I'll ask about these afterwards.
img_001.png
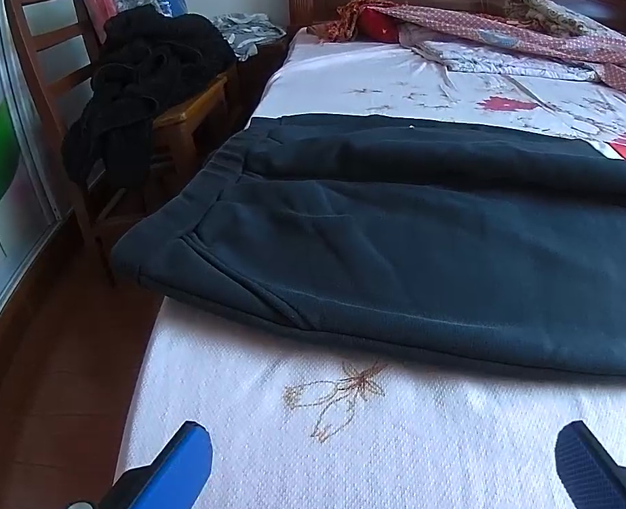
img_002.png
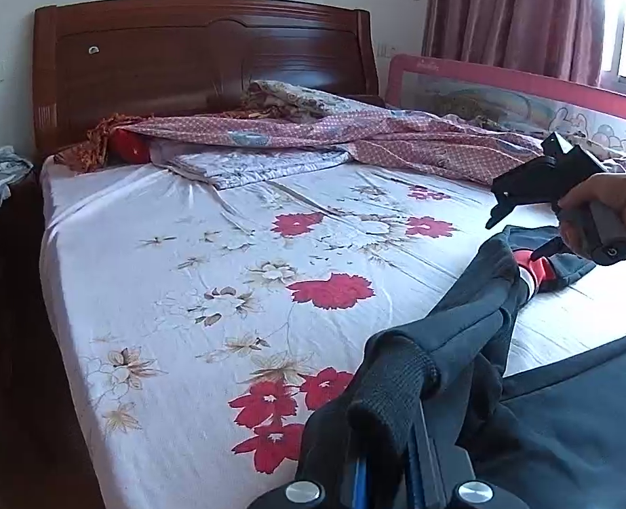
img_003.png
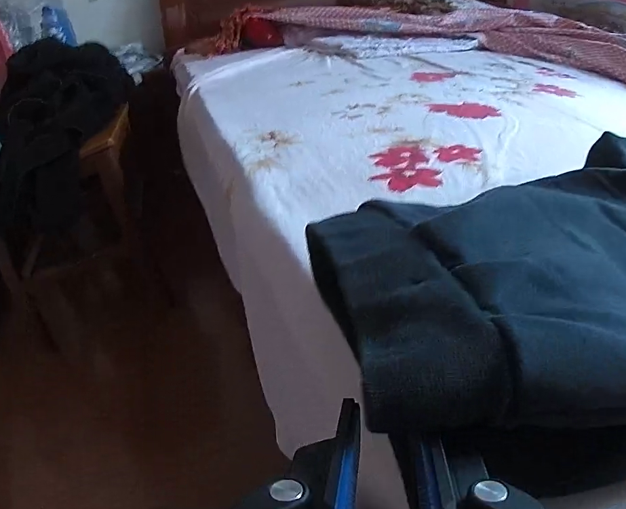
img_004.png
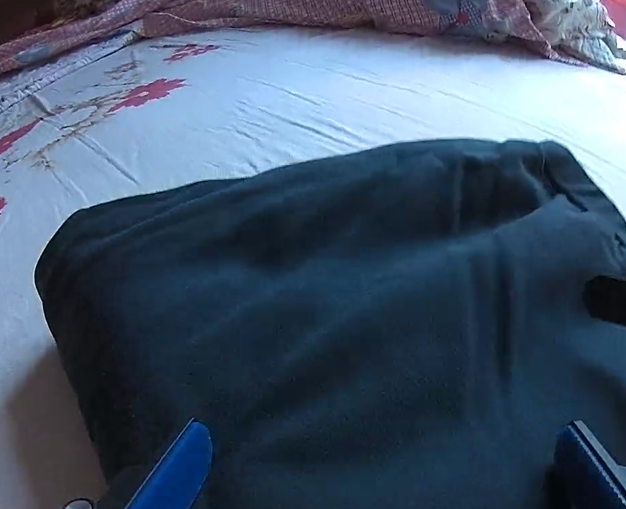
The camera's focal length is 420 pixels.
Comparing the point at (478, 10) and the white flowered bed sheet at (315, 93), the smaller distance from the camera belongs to the white flowered bed sheet at (315, 93).
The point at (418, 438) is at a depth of 10.8 cm.
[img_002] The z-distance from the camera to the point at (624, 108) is 122.9 cm.
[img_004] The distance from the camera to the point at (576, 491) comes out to 7.8 cm.
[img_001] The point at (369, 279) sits 25.5 cm from the camera.
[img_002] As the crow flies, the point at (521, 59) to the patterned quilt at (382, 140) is 152.5 cm.
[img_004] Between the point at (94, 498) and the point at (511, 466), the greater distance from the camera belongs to the point at (94, 498).
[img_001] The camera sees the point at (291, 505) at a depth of 15.4 cm.
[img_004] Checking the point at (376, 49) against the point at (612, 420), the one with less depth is the point at (612, 420).
